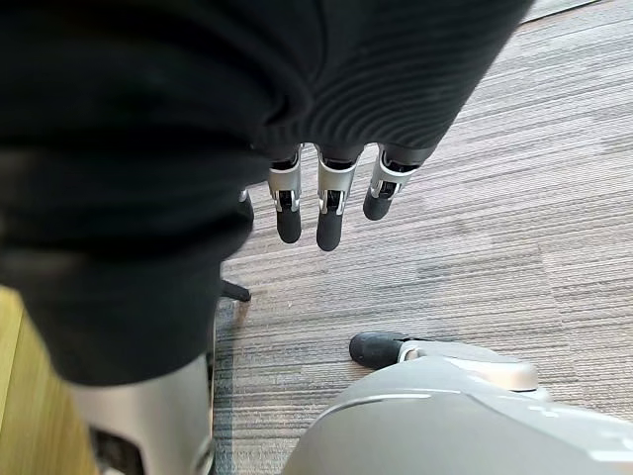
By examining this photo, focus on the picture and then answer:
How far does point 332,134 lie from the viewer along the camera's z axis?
7.2 centimetres

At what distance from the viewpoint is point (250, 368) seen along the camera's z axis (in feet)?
1.937

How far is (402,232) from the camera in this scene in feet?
1.872

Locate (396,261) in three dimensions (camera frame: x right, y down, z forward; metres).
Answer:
(0.166, 0.024, 0.558)

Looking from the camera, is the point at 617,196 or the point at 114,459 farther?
the point at 617,196

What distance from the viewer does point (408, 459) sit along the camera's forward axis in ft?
0.309

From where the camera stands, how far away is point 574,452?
0.080 metres

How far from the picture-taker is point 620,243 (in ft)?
1.477

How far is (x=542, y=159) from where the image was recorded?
1.716ft

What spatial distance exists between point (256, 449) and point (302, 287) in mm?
308

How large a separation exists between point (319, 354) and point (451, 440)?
480 millimetres

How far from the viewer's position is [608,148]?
49.2 cm

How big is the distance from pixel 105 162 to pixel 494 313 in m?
0.565

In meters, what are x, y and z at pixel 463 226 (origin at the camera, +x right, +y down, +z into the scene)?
(0.282, -0.041, 0.537)

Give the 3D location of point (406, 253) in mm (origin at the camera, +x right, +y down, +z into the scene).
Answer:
(185, 10, 556)

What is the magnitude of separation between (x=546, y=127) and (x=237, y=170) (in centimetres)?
69.1

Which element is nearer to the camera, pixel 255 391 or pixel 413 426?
pixel 413 426

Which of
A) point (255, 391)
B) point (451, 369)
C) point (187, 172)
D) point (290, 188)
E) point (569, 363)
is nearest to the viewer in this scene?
point (187, 172)

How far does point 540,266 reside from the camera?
47.9 cm

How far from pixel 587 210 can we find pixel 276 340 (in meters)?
0.586

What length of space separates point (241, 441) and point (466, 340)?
1.457ft

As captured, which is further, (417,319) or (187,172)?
(417,319)

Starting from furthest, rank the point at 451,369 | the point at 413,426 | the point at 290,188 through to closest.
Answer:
the point at 451,369
the point at 290,188
the point at 413,426
